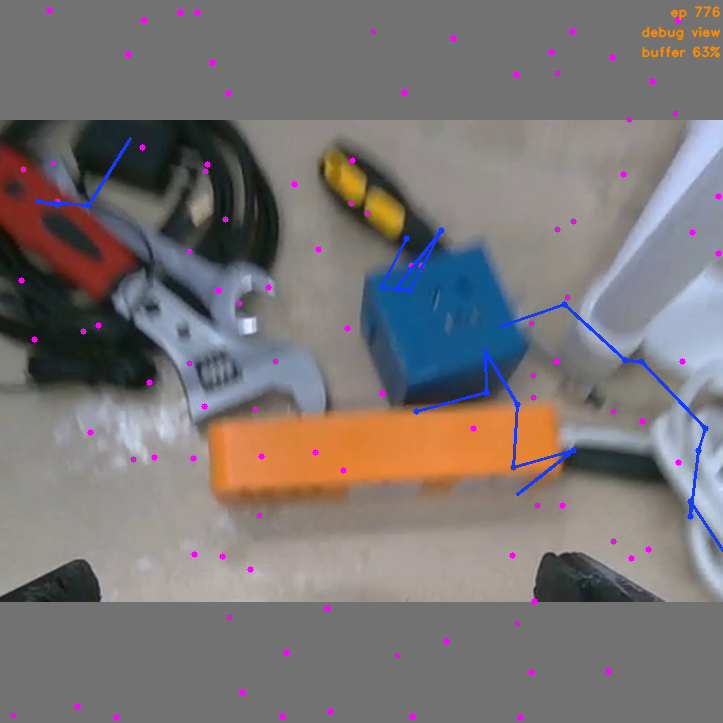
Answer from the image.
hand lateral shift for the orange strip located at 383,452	Right by 1.4 cm
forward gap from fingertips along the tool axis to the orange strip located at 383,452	13.1 cm
